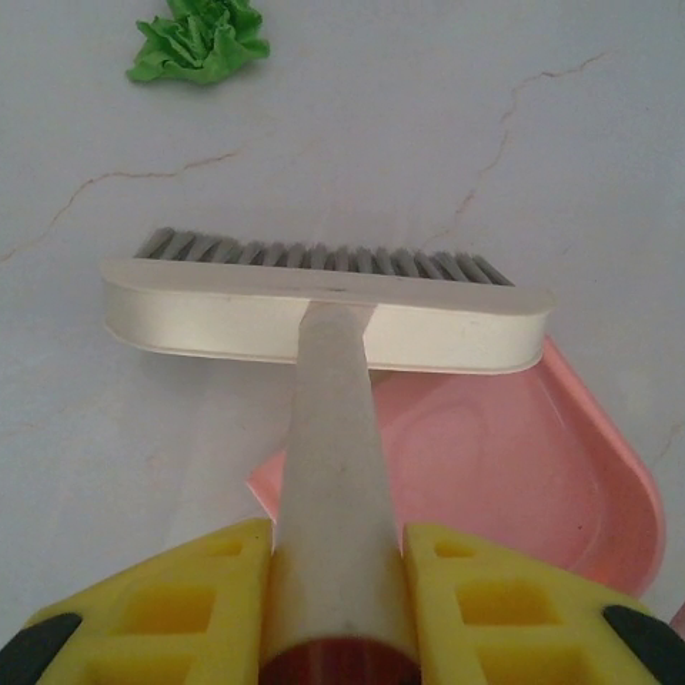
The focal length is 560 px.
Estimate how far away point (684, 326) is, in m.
0.310
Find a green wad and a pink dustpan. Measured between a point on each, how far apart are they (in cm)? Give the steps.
Green wad: at (200, 46), depth ~ 25.7 cm
Pink dustpan: at (514, 460), depth ~ 27.4 cm
Offset in the image plane ~ 24.5 cm
Depth offset = 27.4 - 25.7 = 1.7 cm
Distance = sqrt(offset in the image plane**2 + depth offset**2) = sqrt(24.5**2 + 1.7**2) = 24.6 cm
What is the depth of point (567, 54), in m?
0.327
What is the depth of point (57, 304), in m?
0.244
